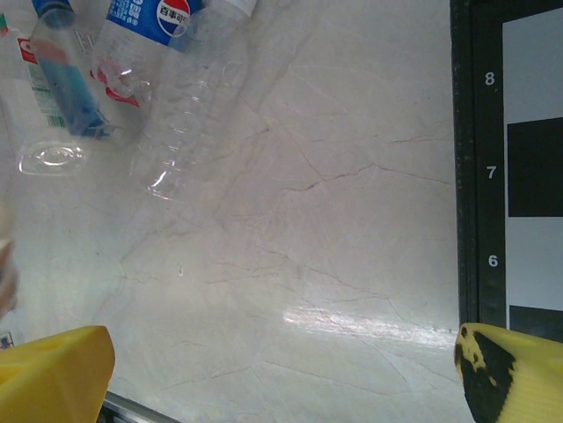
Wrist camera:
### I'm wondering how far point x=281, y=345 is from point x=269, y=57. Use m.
0.22 meters

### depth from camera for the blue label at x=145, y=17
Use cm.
23 centimeters

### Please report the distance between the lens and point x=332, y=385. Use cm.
25 centimeters

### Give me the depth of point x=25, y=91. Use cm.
32 centimeters

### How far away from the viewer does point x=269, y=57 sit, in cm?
25 centimeters

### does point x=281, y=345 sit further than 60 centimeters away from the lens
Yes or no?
no

